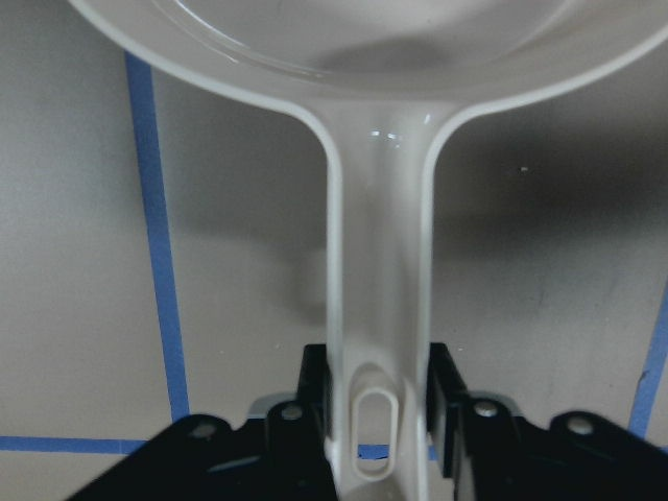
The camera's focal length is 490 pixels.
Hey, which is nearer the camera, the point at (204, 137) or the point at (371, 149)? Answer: The point at (371, 149).
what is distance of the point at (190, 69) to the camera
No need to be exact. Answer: Approx. 14cm.
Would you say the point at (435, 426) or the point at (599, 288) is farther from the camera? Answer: The point at (599, 288).
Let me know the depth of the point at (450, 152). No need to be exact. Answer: Approx. 20cm.
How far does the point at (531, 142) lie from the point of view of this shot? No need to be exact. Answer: Approx. 20cm.
